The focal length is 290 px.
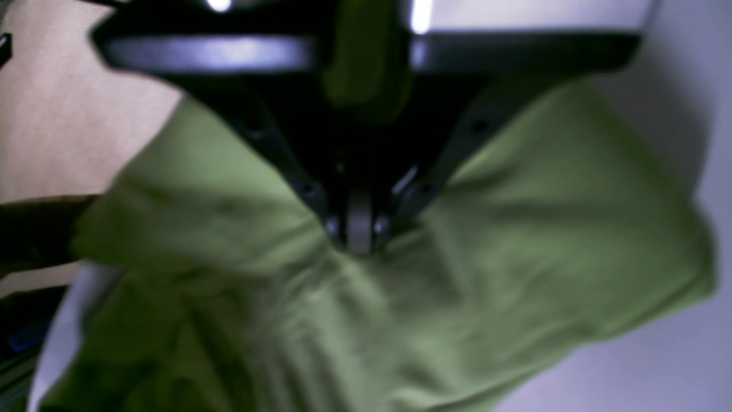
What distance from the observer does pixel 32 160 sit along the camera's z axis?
3.609 feet

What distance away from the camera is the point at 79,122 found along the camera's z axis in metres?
1.03

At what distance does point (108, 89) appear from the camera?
98.6cm

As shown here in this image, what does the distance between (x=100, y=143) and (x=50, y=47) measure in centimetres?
41.6

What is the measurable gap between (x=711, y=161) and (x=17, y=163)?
5.869 feet

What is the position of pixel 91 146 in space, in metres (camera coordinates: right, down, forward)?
(-0.926, -0.196, 1.035)

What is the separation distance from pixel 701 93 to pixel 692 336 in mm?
97

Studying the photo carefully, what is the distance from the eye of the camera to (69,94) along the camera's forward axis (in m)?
1.02

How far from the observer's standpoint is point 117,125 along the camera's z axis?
3.284ft

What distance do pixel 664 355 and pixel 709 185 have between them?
0.234 feet

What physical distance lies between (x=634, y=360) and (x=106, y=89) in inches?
53.40

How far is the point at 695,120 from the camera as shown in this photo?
11.2cm

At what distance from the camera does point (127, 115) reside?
988mm

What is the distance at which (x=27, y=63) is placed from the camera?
1055 mm

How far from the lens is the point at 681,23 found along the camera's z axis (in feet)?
0.35

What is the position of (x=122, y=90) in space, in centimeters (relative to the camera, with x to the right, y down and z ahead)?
(-77.5, -36.5, 97.8)

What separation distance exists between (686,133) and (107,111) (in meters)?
1.34

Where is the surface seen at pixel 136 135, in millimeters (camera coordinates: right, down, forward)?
(-738, -224, 992)
